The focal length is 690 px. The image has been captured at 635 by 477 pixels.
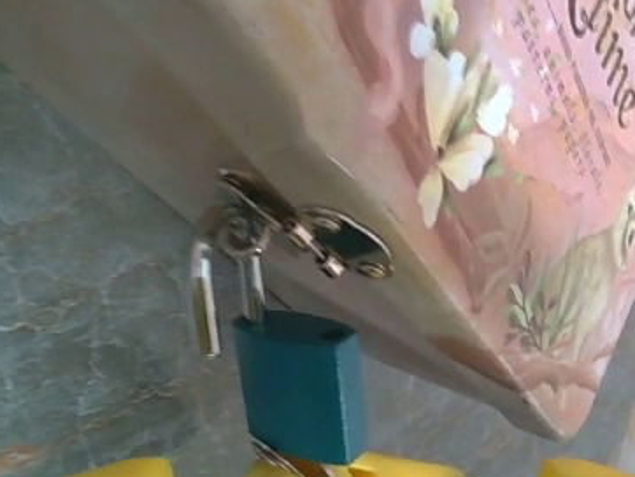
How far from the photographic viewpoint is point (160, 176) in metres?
0.153

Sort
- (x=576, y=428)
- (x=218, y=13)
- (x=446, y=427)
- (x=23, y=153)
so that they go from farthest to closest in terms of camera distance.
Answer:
(x=446, y=427) > (x=576, y=428) > (x=23, y=153) > (x=218, y=13)

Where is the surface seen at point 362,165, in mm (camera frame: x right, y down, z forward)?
(6, -10, 96)

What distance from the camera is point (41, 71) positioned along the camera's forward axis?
13.1 centimetres

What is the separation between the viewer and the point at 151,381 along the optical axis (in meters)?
0.185

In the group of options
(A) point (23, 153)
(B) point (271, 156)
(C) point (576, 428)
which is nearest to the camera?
(B) point (271, 156)

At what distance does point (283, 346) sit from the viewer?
121 millimetres

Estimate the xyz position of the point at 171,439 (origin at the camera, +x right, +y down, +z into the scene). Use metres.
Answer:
(-0.041, 0.056, 0.194)

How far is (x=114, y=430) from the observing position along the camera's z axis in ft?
0.589

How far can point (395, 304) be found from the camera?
0.449 ft

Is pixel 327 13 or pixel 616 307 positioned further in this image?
pixel 616 307

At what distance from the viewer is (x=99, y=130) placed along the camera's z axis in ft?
0.485

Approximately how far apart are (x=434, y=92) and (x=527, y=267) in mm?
53

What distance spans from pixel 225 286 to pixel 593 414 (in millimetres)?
389

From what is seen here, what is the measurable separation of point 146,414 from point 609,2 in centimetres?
15.1

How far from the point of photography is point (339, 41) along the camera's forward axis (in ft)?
0.285

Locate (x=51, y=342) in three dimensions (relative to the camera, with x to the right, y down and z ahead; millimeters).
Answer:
(-61, 24, 161)

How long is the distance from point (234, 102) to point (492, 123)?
49 mm

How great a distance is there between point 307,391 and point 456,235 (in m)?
0.038

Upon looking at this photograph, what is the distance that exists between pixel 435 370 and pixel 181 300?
70mm

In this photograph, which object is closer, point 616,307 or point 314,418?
point 314,418

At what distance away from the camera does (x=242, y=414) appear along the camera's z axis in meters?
0.213

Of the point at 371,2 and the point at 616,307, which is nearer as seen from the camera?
the point at 371,2
